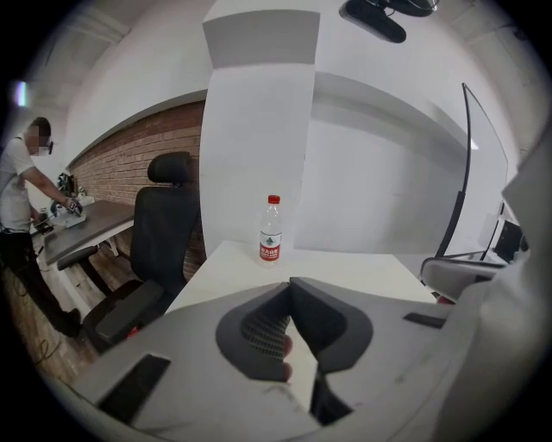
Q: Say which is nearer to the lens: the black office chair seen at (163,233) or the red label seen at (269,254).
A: the red label
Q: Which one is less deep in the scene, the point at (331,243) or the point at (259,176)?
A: the point at (259,176)
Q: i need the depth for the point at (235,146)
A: 41.1 centimeters
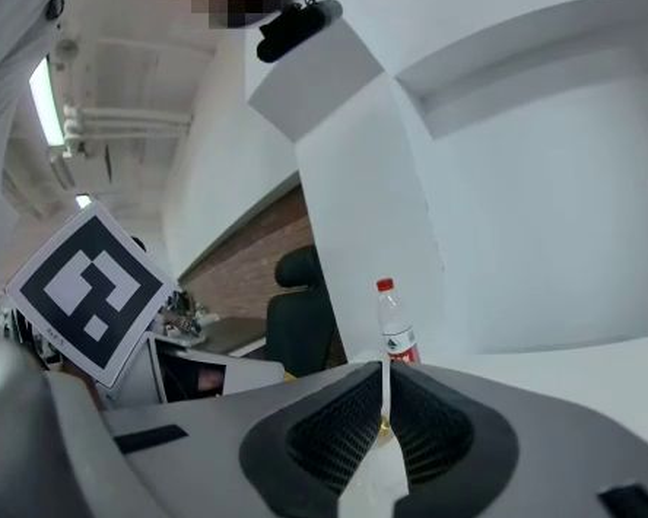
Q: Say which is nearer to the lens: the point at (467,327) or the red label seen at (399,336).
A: the red label seen at (399,336)
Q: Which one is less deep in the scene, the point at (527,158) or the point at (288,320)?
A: the point at (527,158)
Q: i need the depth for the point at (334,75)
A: 48.3 centimeters
